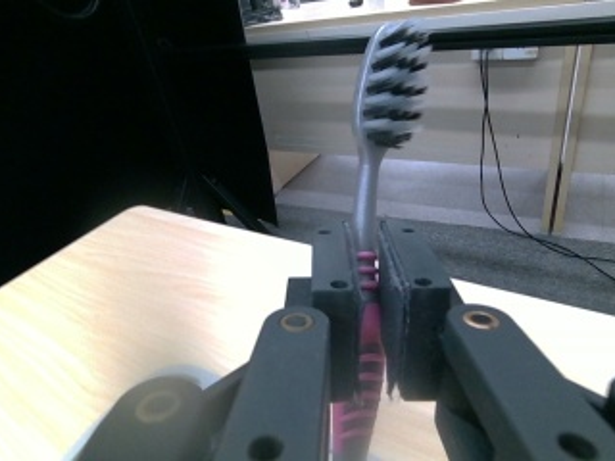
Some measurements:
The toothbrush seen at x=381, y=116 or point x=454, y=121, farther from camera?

point x=454, y=121

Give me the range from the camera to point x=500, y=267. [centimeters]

131 cm

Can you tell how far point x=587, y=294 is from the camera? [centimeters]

114 cm

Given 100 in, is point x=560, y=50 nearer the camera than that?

yep

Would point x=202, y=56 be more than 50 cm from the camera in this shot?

yep

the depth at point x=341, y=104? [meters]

1.53 m

